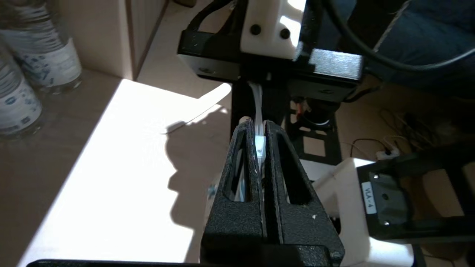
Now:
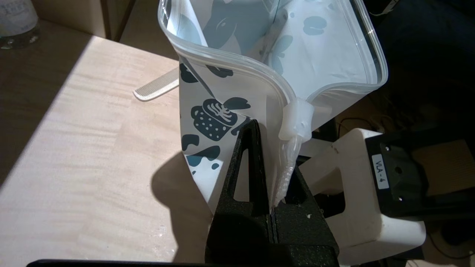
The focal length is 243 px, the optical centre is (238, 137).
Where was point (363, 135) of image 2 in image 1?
[355, 164]
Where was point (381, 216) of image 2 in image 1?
[369, 239]
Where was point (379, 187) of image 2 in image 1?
[368, 212]
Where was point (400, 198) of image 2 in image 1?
[386, 223]
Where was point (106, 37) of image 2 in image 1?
[133, 79]
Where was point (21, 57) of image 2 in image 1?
[67, 100]
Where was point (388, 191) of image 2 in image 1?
[375, 216]
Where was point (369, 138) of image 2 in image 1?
[360, 167]
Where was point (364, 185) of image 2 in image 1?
[356, 210]
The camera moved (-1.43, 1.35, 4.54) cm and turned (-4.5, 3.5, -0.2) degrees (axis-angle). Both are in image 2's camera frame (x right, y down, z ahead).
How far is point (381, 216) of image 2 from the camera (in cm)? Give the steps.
Match in image 1: (369, 239)
Lens distortion: small
With the camera's turn undone = (369, 239) rotated by (4.5, -3.5, 0.2) degrees = (347, 215)
Shift in x = 347 - 381 = -34 px
Pixels from centre = 347 - 238 = 109 px
Depth = (focal length × move right - pixels from centre × move ahead) / shift = (243 × (-1.43) - 109 × 4.54) / (-34) = (-347.49 - 494.86) / (-34) = -842.35 / (-34) = 24.8 cm
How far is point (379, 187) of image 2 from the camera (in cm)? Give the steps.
Match in image 1: (368, 212)
Lens distortion: small
With the camera's turn undone = (368, 212) rotated by (4.5, -3.5, 0.2) degrees = (347, 190)
Shift in x = 347 - 379 = -32 px
Pixels from centre = 347 - 238 = 109 px
Depth = (focal length × move right - pixels from centre × move ahead) / shift = (243 × (-1.43) - 109 × 4.54) / (-32) = (-347.49 - 494.86) / (-32) = -842.35 / (-32) = 26.3 cm
